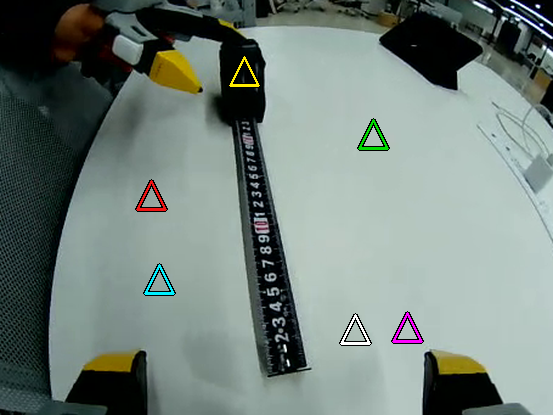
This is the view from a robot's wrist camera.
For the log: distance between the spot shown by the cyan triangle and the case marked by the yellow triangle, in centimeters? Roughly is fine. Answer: 20 centimeters
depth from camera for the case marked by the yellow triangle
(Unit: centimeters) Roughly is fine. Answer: 23 centimeters
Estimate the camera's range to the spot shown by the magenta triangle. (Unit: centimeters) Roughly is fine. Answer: 15 centimeters
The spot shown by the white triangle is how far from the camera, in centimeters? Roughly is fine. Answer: 15 centimeters
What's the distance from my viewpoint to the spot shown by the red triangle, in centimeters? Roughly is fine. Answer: 22 centimeters
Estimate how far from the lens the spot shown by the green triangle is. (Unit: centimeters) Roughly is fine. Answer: 27 centimeters
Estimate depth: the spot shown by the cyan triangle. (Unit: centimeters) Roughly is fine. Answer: 17 centimeters
